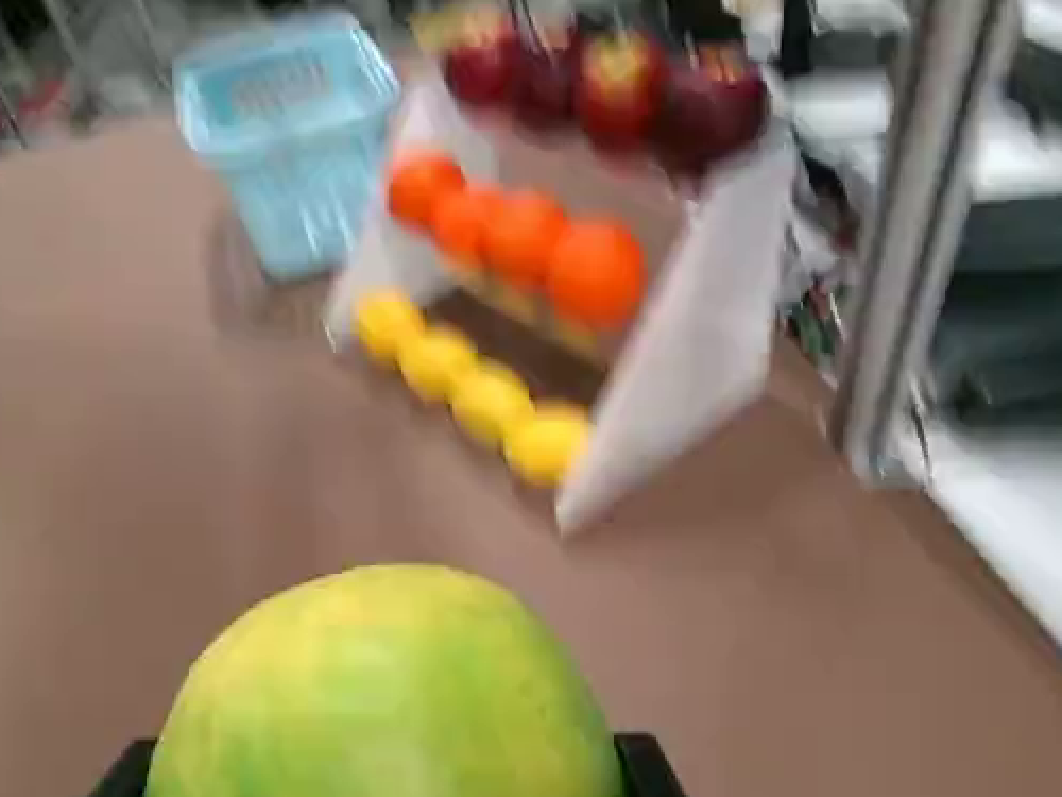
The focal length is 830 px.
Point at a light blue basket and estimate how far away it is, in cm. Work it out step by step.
Position in the image: (304, 134)
Edges: (226, 181), (394, 78)
Span in the image = √((394 − 226)² + (181 − 78)²) = 197 px
Real span ≈ 20.8 cm
Depth = focal length × real span / span in the image = 830 × 20.8 / 197 = 87.6 cm
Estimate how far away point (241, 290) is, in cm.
96.8
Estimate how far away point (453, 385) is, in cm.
73.3
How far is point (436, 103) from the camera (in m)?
0.758
